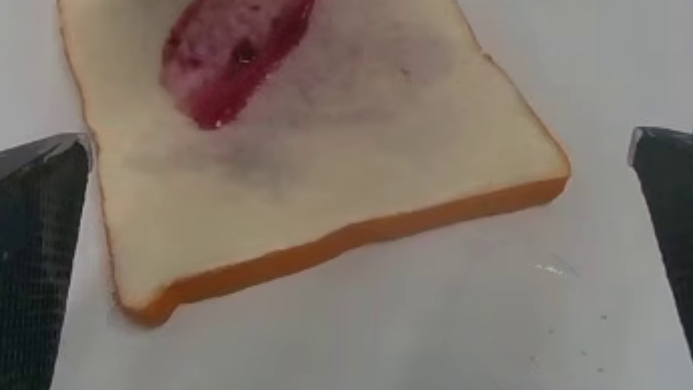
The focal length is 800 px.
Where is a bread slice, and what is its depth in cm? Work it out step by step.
Position in the image: (296, 103)
Edge pixels: (88, 126), (460, 10)
Apparent size = sqrt((460 - 88)^2 + (126 - 10)^2) = 390 px
Real size: about 10.3 cm
Distance from the camera = focal length * real size / apparent size = 800 * 10.3 / 390 = 21.1 cm
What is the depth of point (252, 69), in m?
0.201
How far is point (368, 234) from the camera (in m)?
0.181
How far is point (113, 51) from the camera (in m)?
0.206
